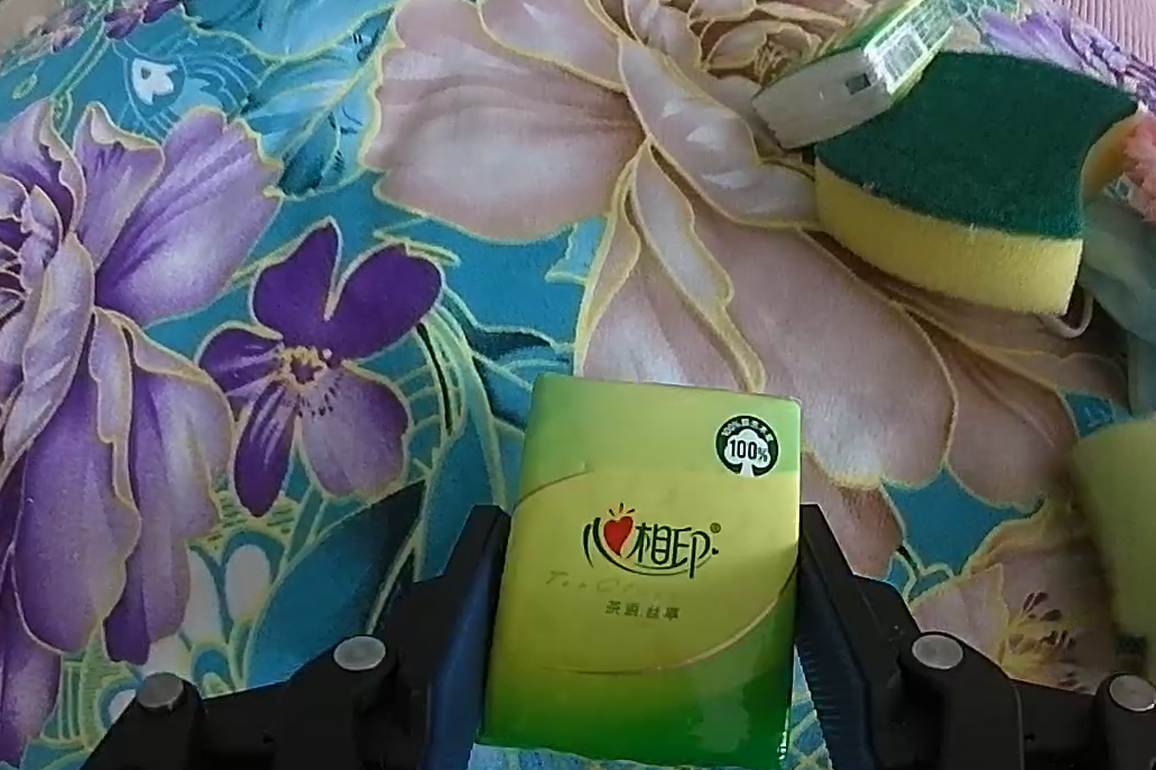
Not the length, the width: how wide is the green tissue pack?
0.045 m
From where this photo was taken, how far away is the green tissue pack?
0.111 m
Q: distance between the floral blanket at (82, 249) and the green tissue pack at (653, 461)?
0.183 m
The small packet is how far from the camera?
0.173 m
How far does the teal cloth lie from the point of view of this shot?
0.151 m
